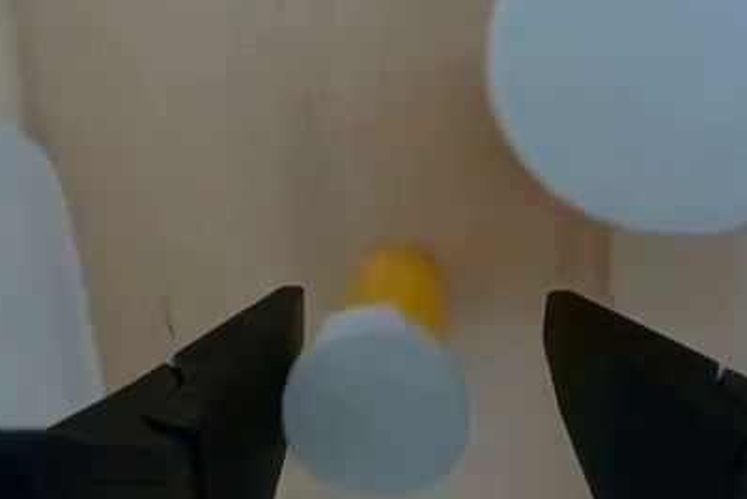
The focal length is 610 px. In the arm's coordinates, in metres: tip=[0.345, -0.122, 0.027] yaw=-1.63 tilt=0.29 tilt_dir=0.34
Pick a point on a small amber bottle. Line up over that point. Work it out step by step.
Small amber bottle: at (376, 391)
Where the gripper would land: (436, 325)
Offset right in the picture ~ -0.008 m
Offset up in the picture ~ -0.004 m
Picture right, in the arm's axes = (cos(yaw), sin(yaw)) = (cos(-1.63), sin(-1.63)) = (-0.059, -0.998)
Picture up, in the arm's axes = (-sin(yaw), cos(yaw)) = (0.998, -0.059)
Move = offset right * picture right + offset up * picture up = -0.008 * (-0.059, -0.998) + (-0.004) * (0.998, -0.059) = (-0.004, 0.008) m
Goal = tip + move = (0.345, -0.122) + (-0.004, 0.008) = (0.341, -0.114) m
Length of the move = sqrt((-0.004)**2 + 0.008**2) = 0.009 m
Lined up before moving (within 0.02 m)? 0.009 < 0.02, so yes
